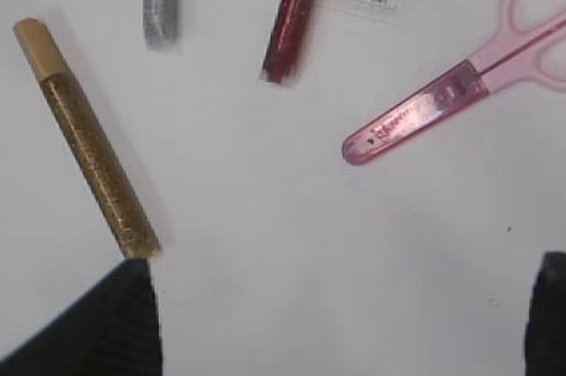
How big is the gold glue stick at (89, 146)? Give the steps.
True size ≈ 13.0 cm
Endpoints: (26, 20), (145, 257)
Size in the image = √((145 - 26)² + (257 - 20)²) = 265 px
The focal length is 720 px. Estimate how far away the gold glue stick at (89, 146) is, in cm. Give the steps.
Distance from the camera = focal length × true size / size in the image = 720 × 13.0 / 265 = 35.3 cm
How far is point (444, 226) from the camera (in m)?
0.314
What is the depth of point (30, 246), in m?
0.357
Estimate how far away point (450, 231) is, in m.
0.314
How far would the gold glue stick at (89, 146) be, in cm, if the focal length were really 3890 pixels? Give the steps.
Distance from the camera = focal length × true size / size in the image = 3890 × 13.0 / 265 = 190.8 cm
